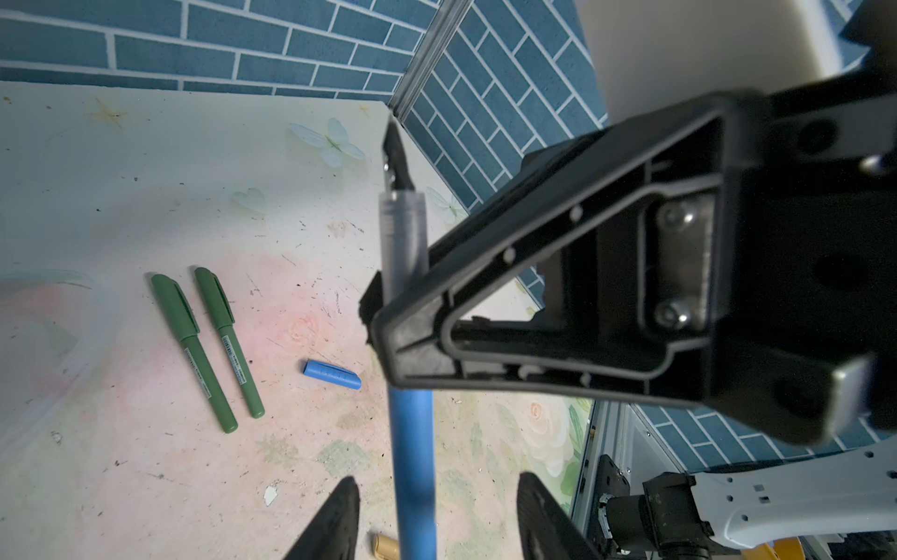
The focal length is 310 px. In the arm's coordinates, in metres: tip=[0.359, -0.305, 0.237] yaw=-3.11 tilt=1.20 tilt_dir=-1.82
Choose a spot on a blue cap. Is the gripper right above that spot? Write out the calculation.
Blue cap: at (319, 370)
Going straight down, the gripper lands at: (260, 534)
Gap right in the image ≈ 0.013 m
Gap up in the image ≈ 0.126 m
Image right, in the arm's axes = (cos(yaw), sin(yaw)) = (cos(-3.11), sin(-3.11)) = (-1.000, -0.032)
Image up, in the arm's axes = (-sin(yaw), cos(yaw)) = (0.032, -1.000)
Move = gap right · image right + gap up · image up = 0.013 · (-1.000, -0.032) + 0.126 · (0.032, -1.000) = (-0.009, -0.126) m
Goal = tip + move = (0.359, -0.305) + (-0.009, -0.126) = (0.350, -0.431) m
Length of the move = √((-0.009)² + (-0.126)²) = 0.126 m
Lined up (within 0.02 m)? 0.126 ≥ 0.02, so no
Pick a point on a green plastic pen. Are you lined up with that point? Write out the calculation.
Green plastic pen: at (175, 308)
Going straight down, the gripper lands at: (260, 534)
Gap right in the image ≈ -0.113 m
Gap up in the image ≈ 0.145 m
Image right, in the arm's axes = (cos(yaw), sin(yaw)) = (cos(-3.11), sin(-3.11)) = (-1.000, -0.032)
Image up, in the arm's axes = (-sin(yaw), cos(yaw)) = (0.032, -1.000)
Move = gap right · image right + gap up · image up = -0.113 · (-1.000, -0.032) + 0.145 · (0.032, -1.000) = (0.118, -0.141) m
Goal = tip + move = (0.359, -0.305) + (0.118, -0.141) = (0.477, -0.446) m
Length of the move = √(0.118² + (-0.141)²) = 0.184 m
Lined up (within 0.02 m)? 0.184 ≥ 0.02, so no
